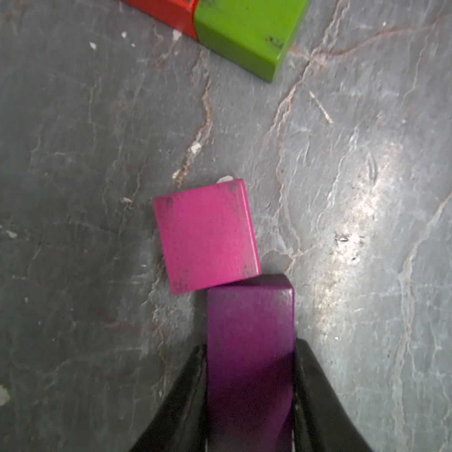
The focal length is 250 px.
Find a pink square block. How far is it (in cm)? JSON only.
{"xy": [207, 235], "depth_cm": 8.1}
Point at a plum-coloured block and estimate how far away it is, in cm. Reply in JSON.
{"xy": [250, 312], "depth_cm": 8.1}
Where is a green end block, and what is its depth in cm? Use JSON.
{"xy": [250, 35], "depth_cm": 8.1}
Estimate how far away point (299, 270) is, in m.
0.098
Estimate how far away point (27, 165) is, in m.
0.093
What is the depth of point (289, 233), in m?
0.097
